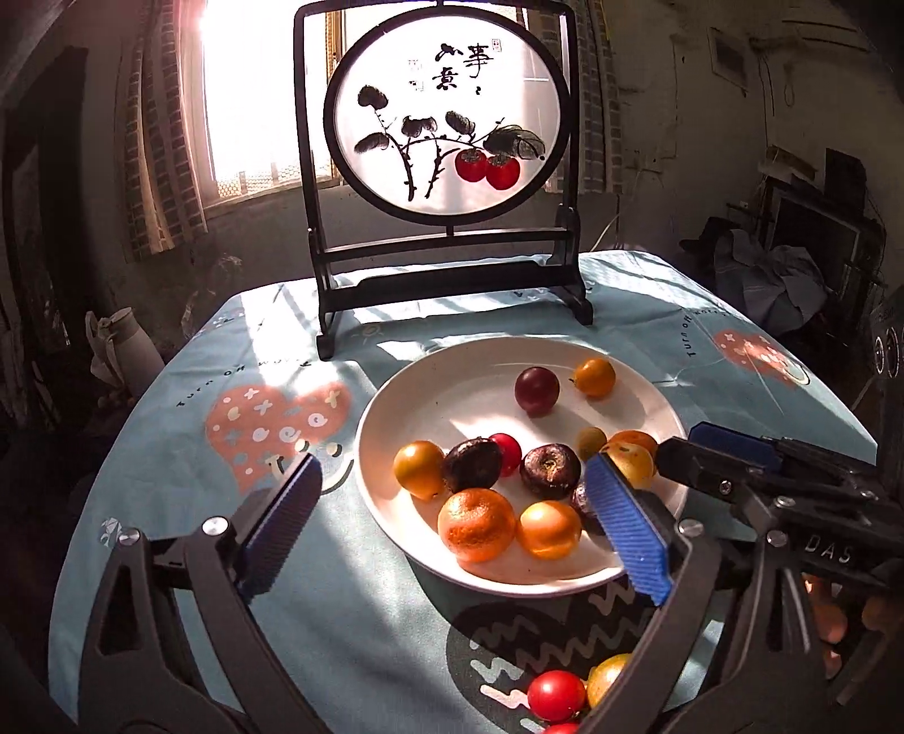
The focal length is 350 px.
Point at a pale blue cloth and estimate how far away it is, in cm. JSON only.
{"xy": [350, 620], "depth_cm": 15.8}
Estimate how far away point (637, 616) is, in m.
0.146
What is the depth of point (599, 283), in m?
0.546
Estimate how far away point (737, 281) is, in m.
0.797
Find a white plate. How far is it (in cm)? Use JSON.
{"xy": [453, 396], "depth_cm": 32.3}
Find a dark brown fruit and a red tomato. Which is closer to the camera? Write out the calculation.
Dark brown fruit: pixel (472, 464), depth ≈ 20.8 cm
Red tomato: pixel (509, 447), depth ≈ 23.9 cm
Depths: 20.8 < 23.9
Answer: dark brown fruit
